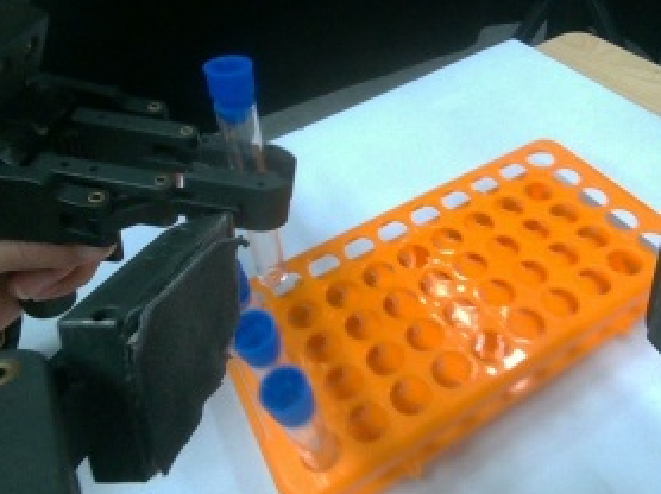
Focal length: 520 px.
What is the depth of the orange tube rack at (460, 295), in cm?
27.4
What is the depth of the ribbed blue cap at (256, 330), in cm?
17.3
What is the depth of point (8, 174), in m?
0.17
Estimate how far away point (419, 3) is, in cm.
129.8
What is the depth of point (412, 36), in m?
1.35
